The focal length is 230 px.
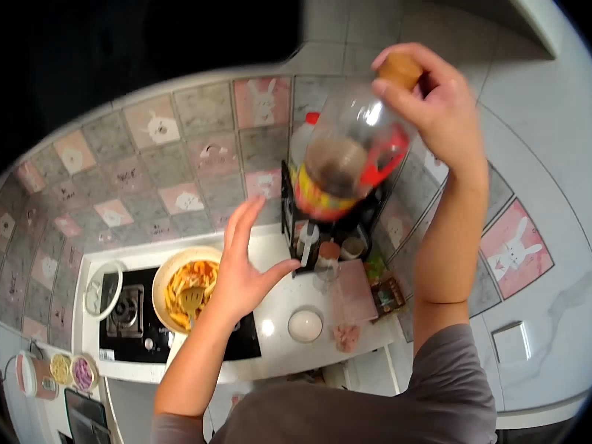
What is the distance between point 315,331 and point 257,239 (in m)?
0.442

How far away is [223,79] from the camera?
440 millimetres

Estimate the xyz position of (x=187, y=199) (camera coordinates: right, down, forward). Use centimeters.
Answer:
(-37.0, -7.7, 71.4)

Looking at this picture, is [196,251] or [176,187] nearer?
[176,187]

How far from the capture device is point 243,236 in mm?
273

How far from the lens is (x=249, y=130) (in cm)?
58.0

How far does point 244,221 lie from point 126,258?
0.895 m

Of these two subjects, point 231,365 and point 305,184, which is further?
point 231,365

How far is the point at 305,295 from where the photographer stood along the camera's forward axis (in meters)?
0.811

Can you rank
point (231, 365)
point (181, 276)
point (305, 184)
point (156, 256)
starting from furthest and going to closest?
1. point (156, 256)
2. point (181, 276)
3. point (231, 365)
4. point (305, 184)

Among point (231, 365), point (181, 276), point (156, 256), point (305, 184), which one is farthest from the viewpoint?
point (156, 256)

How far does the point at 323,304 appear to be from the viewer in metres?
0.778

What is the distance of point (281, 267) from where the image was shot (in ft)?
0.936

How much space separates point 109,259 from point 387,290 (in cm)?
120.4

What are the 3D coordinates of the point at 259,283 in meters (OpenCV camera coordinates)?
(-0.045, 0.078, 0.278)

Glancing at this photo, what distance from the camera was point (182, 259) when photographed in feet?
2.400

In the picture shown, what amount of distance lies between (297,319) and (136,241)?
2.457 ft

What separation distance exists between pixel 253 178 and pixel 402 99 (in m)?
0.614

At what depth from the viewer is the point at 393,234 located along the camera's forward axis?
0.697m

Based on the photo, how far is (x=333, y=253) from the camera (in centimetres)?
82.6

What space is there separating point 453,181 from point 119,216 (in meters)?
0.956

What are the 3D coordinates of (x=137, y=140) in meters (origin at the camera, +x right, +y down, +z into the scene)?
(-0.429, -0.224, 0.481)

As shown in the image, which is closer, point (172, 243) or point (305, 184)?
point (305, 184)
